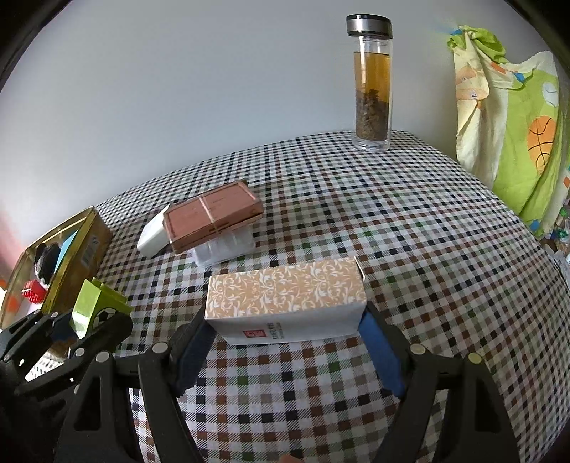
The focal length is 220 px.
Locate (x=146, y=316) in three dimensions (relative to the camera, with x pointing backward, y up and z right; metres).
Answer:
(-0.139, -0.058, -0.111)

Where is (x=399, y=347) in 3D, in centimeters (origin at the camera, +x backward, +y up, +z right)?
(-6.8, -4.0, 4.2)

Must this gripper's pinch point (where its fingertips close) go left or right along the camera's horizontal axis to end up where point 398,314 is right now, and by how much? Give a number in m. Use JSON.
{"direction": "right", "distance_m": 0.069}

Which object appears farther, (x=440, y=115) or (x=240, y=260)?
(x=440, y=115)

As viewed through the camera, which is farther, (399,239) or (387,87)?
(387,87)

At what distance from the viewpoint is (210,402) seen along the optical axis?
95mm

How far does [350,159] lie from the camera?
268 millimetres

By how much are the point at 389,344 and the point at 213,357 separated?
10.1 centimetres

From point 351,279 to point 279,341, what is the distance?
5.3 cm

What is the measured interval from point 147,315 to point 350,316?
0.148m

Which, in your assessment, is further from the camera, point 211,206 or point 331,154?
point 331,154

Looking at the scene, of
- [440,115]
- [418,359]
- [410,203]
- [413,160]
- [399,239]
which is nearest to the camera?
[418,359]

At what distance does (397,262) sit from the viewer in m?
0.148

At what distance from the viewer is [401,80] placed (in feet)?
0.908

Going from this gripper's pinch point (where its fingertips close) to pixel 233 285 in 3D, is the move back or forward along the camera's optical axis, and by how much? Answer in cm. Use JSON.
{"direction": "back", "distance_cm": 3.1}

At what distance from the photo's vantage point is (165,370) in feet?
0.191

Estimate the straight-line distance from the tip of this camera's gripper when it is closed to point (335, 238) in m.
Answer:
0.070

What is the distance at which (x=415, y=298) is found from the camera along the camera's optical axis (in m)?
0.126

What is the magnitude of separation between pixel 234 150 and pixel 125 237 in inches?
8.68

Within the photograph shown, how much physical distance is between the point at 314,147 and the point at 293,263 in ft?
0.714

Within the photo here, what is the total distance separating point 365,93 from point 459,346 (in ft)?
1.000

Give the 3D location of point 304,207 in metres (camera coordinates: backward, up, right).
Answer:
(-0.206, 0.034, 0.016)

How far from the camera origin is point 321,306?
8.8cm

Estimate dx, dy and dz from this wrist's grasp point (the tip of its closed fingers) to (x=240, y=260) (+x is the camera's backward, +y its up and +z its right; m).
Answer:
(-0.040, 0.023, -0.038)

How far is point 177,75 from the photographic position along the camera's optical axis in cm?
22.7

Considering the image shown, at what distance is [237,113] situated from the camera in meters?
0.295

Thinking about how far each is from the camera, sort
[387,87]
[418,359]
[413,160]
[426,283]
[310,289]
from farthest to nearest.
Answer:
1. [413,160]
2. [387,87]
3. [426,283]
4. [310,289]
5. [418,359]
